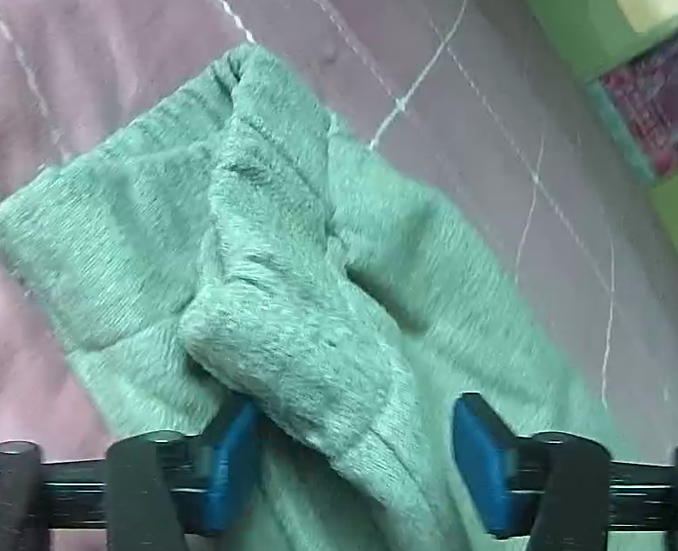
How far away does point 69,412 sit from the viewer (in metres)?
0.150

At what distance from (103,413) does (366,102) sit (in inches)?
11.01

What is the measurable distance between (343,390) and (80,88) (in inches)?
5.25

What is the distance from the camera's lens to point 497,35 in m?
0.768

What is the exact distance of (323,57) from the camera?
36.7 cm

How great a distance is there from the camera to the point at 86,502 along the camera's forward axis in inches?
3.68

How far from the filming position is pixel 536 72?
891 mm

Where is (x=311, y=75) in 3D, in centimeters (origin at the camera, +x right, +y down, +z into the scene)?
(-1.5, -10.6, 34.4)

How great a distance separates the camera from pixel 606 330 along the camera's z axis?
23.60 inches

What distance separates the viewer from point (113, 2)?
0.763ft

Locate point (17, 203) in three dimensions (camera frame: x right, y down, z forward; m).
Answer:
(-0.078, -0.017, 0.149)

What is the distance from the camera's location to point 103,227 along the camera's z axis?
151mm

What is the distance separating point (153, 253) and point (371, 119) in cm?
24.7

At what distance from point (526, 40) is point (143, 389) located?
36.78 inches

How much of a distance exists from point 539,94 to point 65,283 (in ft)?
2.589

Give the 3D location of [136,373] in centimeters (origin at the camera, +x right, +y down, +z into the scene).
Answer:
(-4.7, 2.3, 14.9)

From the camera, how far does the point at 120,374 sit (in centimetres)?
14.9
